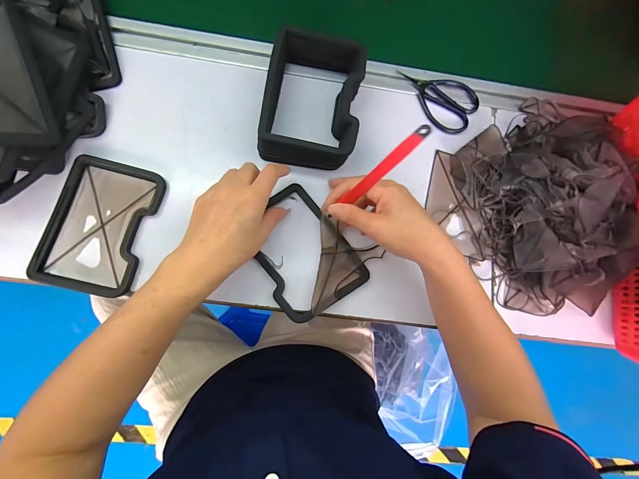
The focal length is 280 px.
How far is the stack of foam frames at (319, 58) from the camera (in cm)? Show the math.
Opposite edges: (324, 35), (302, 166)
Real size ≈ 16.0 cm
Apparent size = √((324 - 302)² + (166 - 35)²) = 133 px
Depth = focal length · real size / apparent size = 280 · 16.0 / 133 = 33.7 cm
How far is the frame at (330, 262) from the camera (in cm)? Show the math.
Opposite edges: (270, 196), (340, 299)
Real size ≈ 14.4 cm
Apparent size = √((340 - 270)² + (299 - 196)²) = 125 px
Depth = focal length · real size / apparent size = 280 · 14.4 / 125 = 32.3 cm
